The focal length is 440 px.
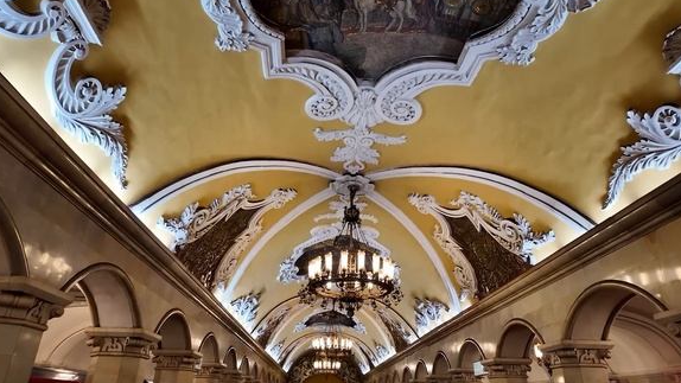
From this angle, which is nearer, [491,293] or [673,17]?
[673,17]

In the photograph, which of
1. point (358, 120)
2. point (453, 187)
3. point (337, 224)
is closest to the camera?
point (358, 120)

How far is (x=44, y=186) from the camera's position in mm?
3642

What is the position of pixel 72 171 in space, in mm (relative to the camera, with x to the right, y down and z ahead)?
(-2281, -171, 3793)

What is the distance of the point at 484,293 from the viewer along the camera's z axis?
8352mm

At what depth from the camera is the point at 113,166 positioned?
4.68m

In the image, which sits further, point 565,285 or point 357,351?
point 357,351

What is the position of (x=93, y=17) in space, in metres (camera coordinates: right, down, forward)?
(-1.97, -1.39, 3.56)

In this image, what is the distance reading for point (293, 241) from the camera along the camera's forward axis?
9.80 metres

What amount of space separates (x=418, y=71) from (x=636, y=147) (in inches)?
92.3

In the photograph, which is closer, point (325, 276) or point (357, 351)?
point (325, 276)

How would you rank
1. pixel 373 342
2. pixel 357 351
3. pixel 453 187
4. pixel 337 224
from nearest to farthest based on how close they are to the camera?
pixel 453 187 → pixel 337 224 → pixel 373 342 → pixel 357 351

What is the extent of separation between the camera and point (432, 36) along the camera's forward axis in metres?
4.49

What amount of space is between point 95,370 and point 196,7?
4.30 m

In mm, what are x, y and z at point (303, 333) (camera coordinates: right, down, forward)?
(-1825, 6968, 21453)

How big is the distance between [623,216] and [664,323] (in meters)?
1.07

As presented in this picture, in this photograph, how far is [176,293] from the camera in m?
6.76

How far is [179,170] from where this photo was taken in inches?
223

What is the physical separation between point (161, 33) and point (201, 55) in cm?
42

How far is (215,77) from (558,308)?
516 centimetres

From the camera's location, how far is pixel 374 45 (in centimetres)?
462

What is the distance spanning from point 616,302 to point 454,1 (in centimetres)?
405

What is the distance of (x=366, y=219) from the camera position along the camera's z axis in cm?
898
